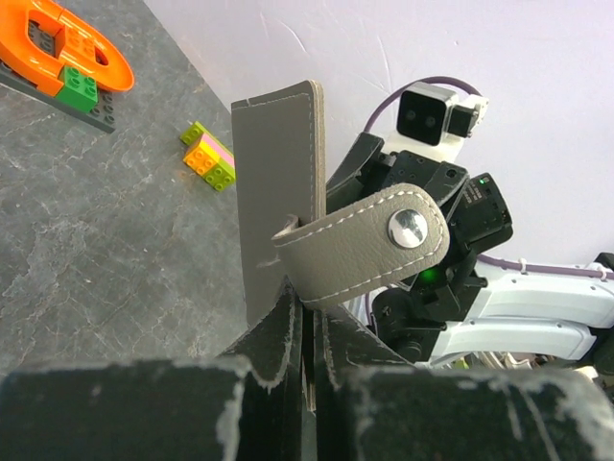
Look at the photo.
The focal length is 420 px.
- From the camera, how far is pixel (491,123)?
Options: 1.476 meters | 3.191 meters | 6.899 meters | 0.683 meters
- 0.683 meters
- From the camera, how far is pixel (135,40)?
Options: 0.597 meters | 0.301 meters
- 0.597 meters
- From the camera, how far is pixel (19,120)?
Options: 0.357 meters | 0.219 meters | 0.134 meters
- 0.357 meters
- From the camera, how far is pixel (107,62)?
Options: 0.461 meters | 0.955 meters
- 0.461 meters
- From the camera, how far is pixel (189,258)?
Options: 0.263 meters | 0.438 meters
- 0.438 meters
